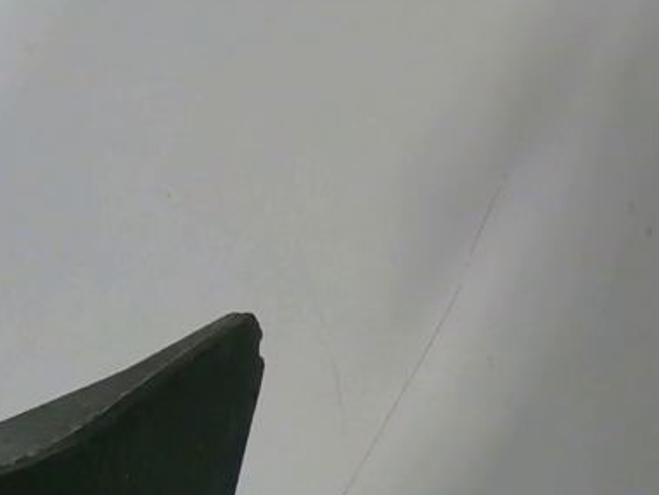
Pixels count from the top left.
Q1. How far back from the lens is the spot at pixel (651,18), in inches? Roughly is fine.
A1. ~12 inches

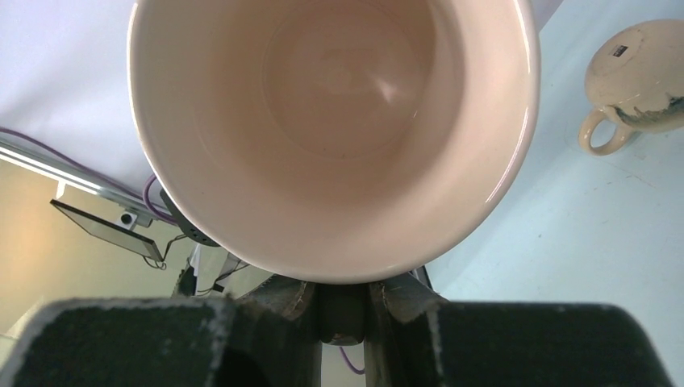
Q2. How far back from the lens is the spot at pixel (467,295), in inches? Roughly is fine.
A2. ~20 inches

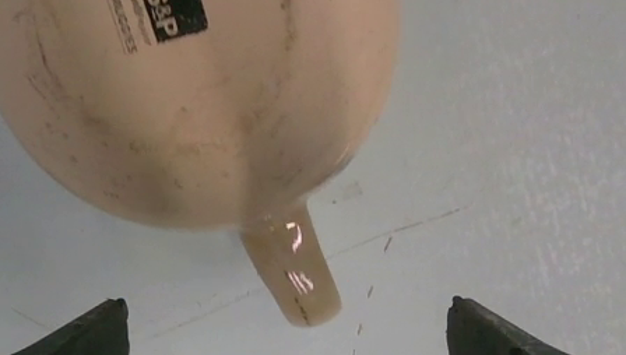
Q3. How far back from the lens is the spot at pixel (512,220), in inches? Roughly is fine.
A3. ~9 inches

